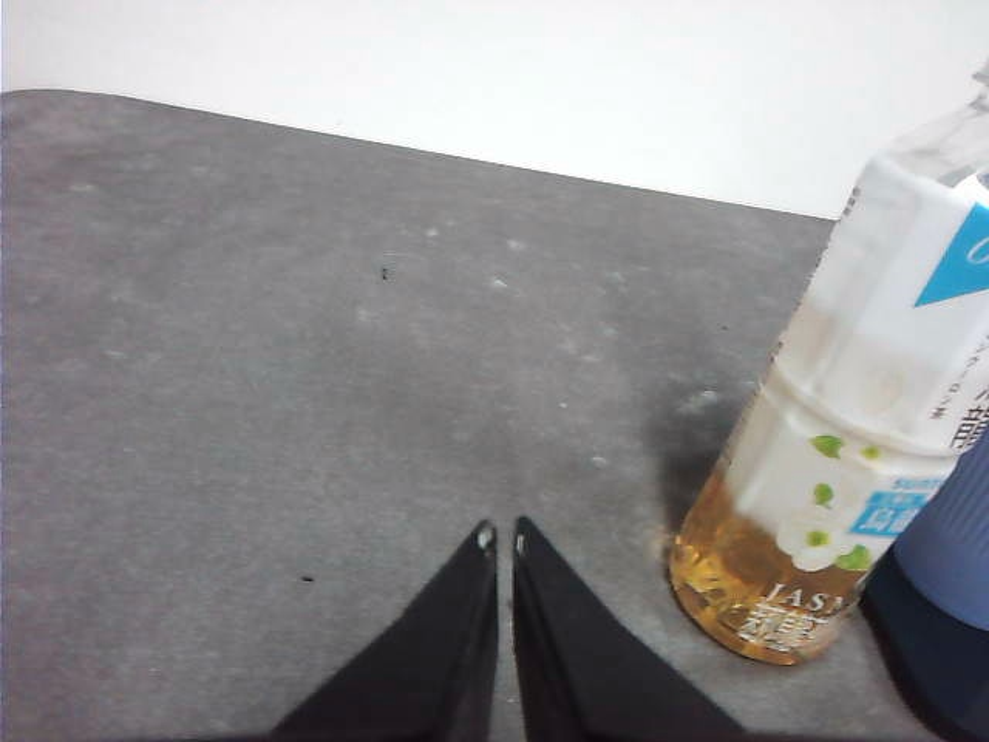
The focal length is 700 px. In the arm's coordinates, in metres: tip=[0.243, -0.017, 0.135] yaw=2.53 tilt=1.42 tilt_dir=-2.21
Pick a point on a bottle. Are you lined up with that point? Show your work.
Bottle: at (870, 402)
Spot straight below the gripper: below the picture
Offset right in the picture ≈ 0.102 m
Offset up in the picture ≈ 0.075 m
Picture right, in the arm's axes = (cos(yaw), sin(yaw)) = (cos(2.53), sin(2.53)) = (-0.819, 0.574)
Picture up, in the arm's axes = (-sin(yaw), cos(yaw)) = (-0.574, -0.819)
Move = offset right × picture right + offset up × picture up = 0.102 × (-0.819, 0.574) + 0.075 × (-0.574, -0.819) = (-0.127, -0.003) m
Target = tip + move = (0.243, -0.017) + (-0.127, -0.003) = (0.116, -0.020) m
Distance to move = √((-0.127)² + (-0.003)²) = 0.127 m
Lined up (within 0.02 m)? 0.127 ≥ 0.02, so no
